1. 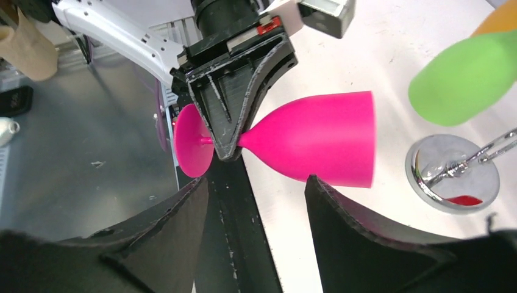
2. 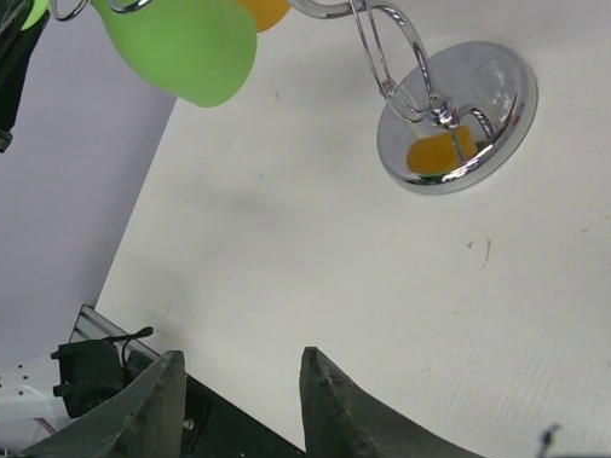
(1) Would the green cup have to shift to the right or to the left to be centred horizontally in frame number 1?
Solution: left
